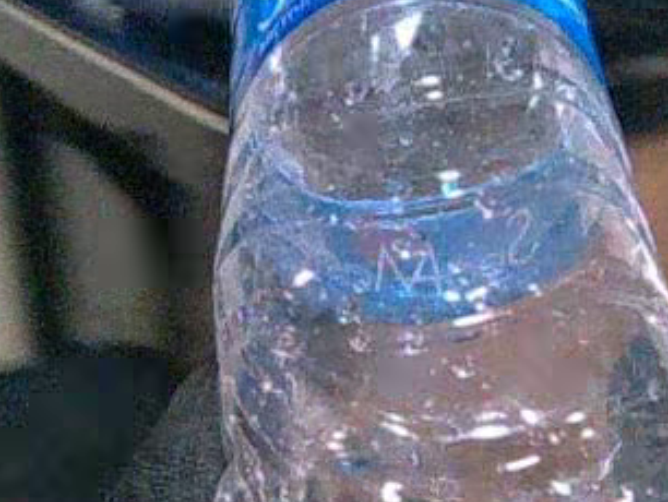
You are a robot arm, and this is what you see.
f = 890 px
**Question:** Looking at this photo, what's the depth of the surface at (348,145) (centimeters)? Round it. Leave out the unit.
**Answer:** 9

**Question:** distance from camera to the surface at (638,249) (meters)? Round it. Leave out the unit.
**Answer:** 0.08

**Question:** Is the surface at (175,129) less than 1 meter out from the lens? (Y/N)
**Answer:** Y

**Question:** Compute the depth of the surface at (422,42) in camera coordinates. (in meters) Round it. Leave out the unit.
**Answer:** 0.10

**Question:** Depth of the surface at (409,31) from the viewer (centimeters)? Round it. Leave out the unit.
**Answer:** 10

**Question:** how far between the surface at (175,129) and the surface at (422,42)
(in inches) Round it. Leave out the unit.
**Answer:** 21

